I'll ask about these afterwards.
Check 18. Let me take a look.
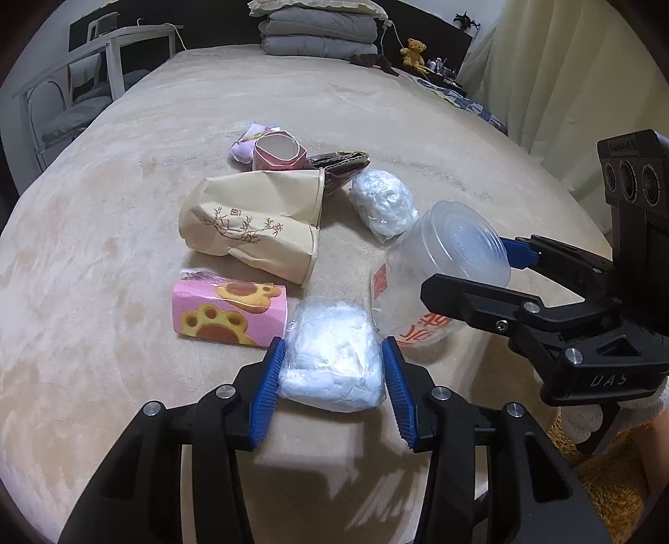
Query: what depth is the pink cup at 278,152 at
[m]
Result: 0.14 m
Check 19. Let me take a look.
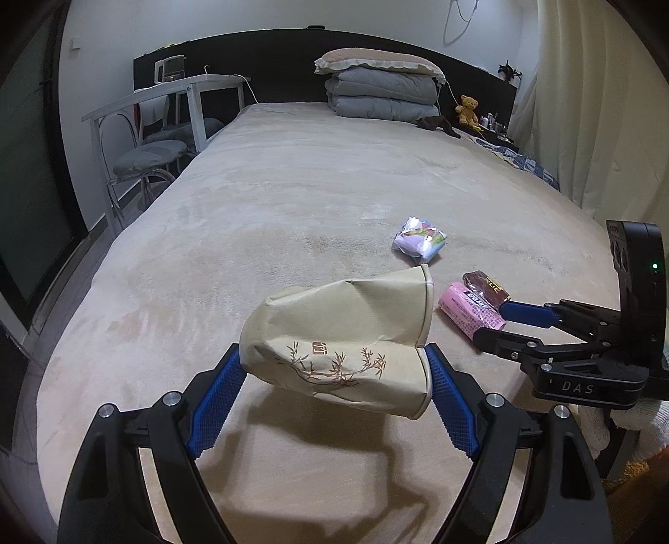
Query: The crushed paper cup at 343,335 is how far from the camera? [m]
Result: 0.10 m
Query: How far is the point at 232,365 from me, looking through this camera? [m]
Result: 0.10 m
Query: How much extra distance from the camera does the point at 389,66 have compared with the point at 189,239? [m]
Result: 0.75 m
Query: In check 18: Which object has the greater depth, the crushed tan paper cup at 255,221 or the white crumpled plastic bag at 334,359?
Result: The crushed tan paper cup
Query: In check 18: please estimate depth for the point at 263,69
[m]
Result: 0.54 m
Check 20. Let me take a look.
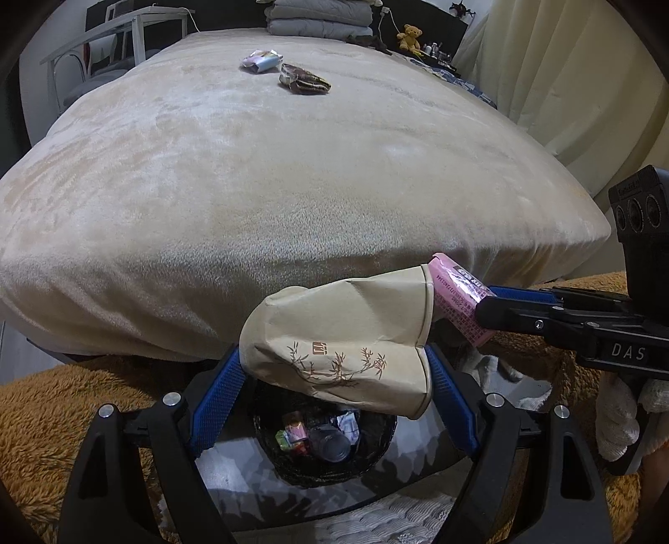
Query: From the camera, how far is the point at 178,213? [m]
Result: 0.13 m
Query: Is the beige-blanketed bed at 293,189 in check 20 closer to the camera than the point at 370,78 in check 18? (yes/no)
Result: Yes
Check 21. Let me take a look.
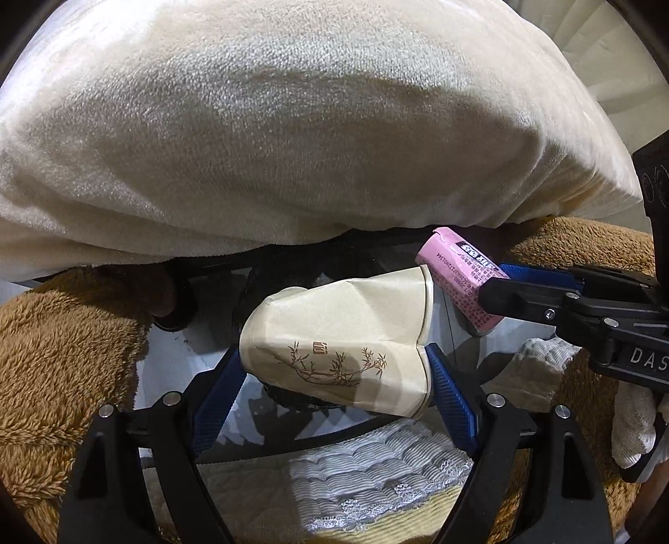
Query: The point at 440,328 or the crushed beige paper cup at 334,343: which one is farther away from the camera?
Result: The point at 440,328
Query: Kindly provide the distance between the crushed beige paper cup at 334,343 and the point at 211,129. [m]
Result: 0.09 m
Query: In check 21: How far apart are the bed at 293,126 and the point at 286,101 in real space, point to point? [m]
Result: 0.01 m
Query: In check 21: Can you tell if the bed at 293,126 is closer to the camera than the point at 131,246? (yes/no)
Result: Yes
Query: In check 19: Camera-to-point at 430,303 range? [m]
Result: 0.11 m
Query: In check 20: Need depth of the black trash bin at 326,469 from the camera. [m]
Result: 0.35 m
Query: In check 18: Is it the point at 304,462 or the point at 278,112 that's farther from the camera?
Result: The point at 278,112
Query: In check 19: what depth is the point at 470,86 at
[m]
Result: 1.40 m
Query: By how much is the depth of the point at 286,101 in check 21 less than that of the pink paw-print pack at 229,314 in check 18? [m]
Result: 0.05 m
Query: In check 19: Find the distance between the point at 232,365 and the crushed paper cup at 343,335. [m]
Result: 0.05 m
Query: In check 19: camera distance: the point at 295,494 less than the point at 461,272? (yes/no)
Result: Yes
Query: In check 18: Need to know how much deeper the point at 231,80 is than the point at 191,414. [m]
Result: 0.35 m
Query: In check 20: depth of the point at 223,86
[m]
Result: 0.23 m
